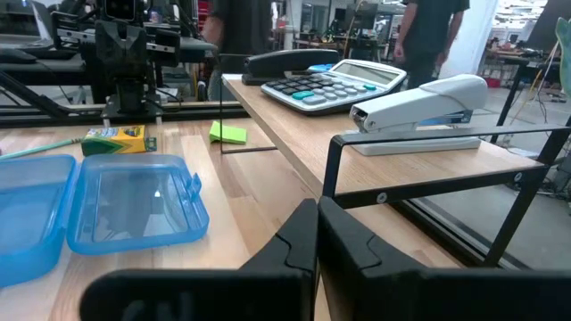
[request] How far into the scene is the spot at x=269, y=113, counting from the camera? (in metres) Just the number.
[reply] 0.280
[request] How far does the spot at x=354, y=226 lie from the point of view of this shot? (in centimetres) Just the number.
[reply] 8.0
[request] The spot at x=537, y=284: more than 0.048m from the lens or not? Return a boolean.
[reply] false
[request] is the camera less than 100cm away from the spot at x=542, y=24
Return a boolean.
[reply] false
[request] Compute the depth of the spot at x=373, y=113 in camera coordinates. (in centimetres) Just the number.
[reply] 21.0
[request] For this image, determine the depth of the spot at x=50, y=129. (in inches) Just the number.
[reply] 23.5
